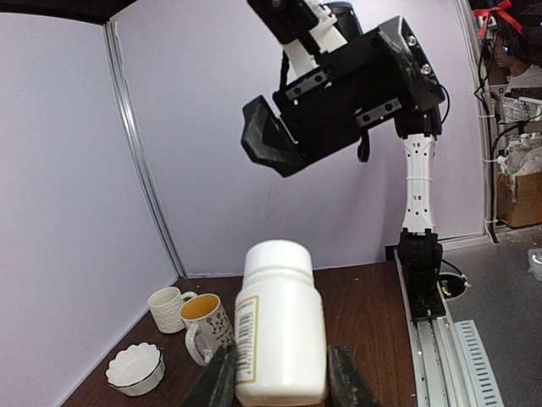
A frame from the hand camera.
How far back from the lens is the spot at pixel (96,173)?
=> About 71.1 cm
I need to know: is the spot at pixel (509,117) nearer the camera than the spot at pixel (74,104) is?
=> Yep
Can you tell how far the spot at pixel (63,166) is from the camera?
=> About 60.2 cm
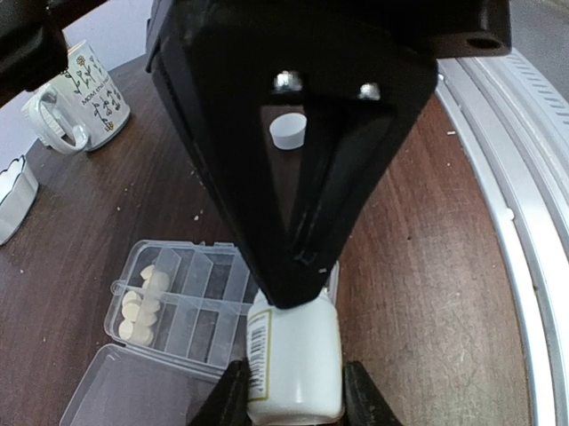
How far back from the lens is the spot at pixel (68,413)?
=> About 13.2 cm
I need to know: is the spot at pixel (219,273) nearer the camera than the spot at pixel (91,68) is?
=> Yep
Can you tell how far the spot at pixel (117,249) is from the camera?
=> About 20.2 cm
